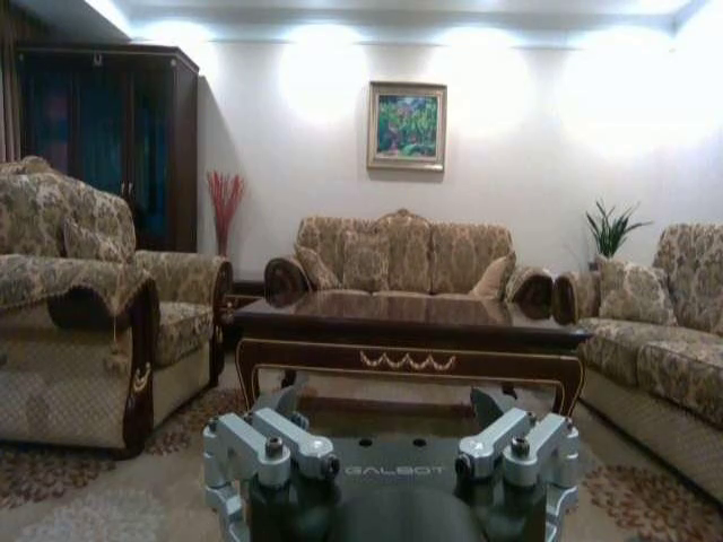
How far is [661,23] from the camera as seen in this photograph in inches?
134.17

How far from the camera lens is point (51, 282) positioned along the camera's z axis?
55.64 inches

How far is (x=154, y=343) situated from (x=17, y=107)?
3065mm

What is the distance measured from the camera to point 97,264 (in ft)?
4.781

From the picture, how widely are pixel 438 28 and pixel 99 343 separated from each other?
3.383 metres

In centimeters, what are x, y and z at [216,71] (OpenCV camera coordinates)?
(-153.6, -153.8, 367.1)

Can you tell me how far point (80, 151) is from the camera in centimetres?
340.5

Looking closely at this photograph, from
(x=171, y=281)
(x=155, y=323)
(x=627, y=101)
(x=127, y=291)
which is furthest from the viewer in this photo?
(x=627, y=101)

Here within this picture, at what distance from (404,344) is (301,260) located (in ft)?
4.913

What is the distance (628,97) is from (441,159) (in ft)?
5.917

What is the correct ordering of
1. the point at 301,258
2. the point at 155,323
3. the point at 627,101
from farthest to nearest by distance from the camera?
the point at 627,101 > the point at 301,258 > the point at 155,323

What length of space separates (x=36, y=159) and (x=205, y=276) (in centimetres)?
95.6

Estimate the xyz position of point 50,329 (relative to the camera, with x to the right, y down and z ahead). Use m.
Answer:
(-1.330, 0.172, 1.509)

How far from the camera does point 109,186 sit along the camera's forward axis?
11.175 feet

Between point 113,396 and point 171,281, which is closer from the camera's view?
point 113,396

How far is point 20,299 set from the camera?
141.2 cm

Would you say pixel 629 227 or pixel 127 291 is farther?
pixel 629 227

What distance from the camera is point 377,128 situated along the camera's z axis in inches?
142.90

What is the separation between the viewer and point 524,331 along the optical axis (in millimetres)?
1663

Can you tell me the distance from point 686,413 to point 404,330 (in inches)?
48.05

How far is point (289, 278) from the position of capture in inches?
111.64

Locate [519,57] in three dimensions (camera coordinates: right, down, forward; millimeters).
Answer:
(1455, -1575, 3522)
